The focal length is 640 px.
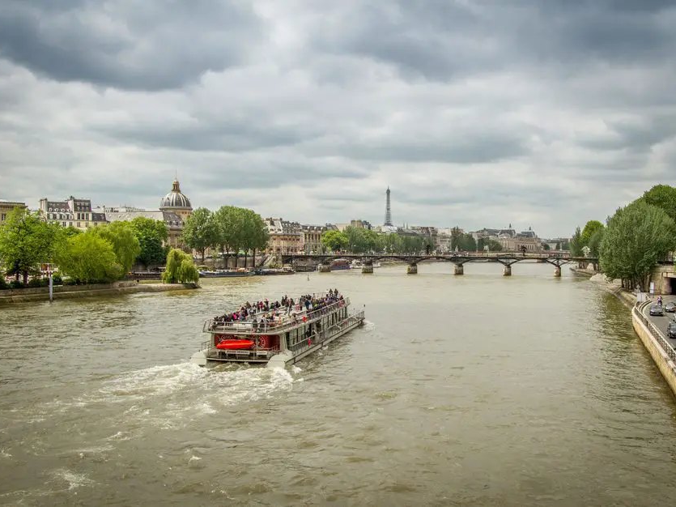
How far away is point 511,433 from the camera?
2369cm

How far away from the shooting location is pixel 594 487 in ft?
62.3

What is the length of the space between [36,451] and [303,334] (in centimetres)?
1992

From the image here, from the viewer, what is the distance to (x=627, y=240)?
258 ft

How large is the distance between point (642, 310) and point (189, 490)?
47900mm

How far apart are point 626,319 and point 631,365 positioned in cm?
2356

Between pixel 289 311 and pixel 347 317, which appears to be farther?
pixel 347 317

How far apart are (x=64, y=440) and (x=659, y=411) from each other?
23229 mm

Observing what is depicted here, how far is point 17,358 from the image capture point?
37.3 meters

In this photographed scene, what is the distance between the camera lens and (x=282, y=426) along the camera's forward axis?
24459 millimetres

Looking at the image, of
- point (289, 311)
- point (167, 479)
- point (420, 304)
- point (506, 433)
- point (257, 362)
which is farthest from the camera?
point (420, 304)

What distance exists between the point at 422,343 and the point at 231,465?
79.6 ft

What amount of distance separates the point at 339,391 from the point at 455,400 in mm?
5334

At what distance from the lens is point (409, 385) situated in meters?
31.1

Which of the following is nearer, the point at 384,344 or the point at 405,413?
the point at 405,413

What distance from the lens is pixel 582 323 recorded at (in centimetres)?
5485

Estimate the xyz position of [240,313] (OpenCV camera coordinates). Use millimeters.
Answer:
(-5935, 3615, 38954)

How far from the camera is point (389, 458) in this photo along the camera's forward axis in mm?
21372

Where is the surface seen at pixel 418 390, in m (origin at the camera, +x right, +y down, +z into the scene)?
(3.81, 6.45, 29.97)

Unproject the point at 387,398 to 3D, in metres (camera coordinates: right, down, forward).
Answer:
(2.22, 6.48, 28.64)

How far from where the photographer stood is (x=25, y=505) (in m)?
17.8

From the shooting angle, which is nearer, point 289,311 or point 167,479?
point 167,479

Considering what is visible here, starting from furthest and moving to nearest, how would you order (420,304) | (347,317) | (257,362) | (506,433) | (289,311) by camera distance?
(420,304)
(347,317)
(289,311)
(257,362)
(506,433)
